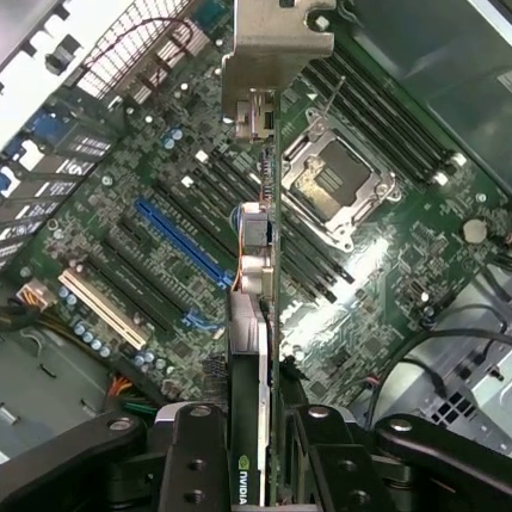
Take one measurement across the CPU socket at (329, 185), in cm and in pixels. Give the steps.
Real size ≈ 6.6 cm
Edges: (304, 220), (355, 152)
Size in the image = √((355 − 304)² + (220 − 152)²) = 85 px
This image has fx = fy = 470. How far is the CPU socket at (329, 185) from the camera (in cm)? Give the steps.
Distance from the camera = focal length × real size ÷ size in the image = 470 × 6.6 ÷ 85 = 36.5 cm
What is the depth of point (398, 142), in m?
0.369
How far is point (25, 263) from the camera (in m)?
0.379
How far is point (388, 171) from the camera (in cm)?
37.2
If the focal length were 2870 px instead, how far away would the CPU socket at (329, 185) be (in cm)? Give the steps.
Distance from the camera = focal length × real size ÷ size in the image = 2870 × 6.6 ÷ 85 = 222.8 cm
